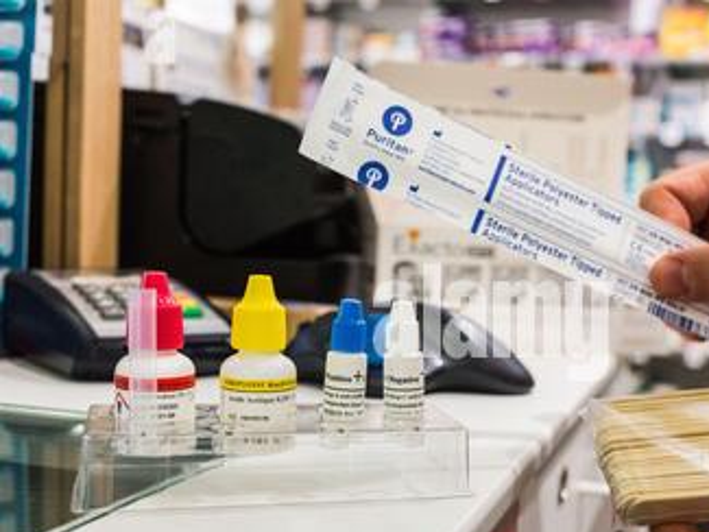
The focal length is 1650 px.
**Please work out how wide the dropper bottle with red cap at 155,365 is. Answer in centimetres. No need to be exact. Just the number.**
3

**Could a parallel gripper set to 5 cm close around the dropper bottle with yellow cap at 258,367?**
Yes

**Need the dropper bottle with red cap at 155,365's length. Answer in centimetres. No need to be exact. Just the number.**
7

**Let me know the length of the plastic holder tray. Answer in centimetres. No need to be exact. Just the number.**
16

